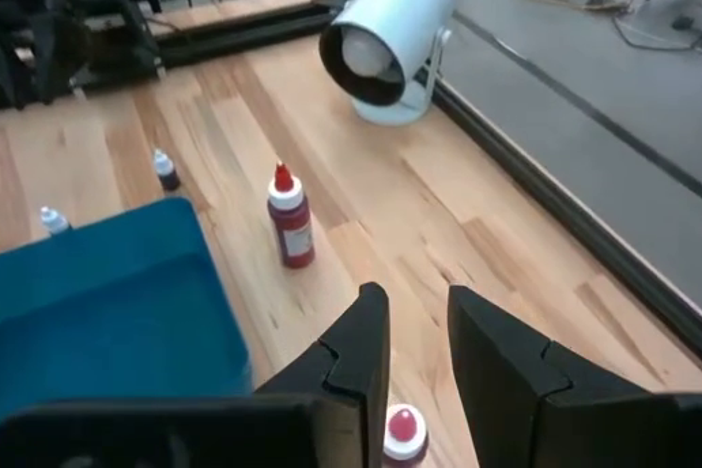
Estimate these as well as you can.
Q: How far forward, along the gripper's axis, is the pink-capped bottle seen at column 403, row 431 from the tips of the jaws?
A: approx. 91 millimetres
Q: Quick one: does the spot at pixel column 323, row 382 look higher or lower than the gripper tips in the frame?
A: lower
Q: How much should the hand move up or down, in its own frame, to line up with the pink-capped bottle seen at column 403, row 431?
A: 134 millimetres down
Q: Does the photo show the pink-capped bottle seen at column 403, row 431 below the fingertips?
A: yes
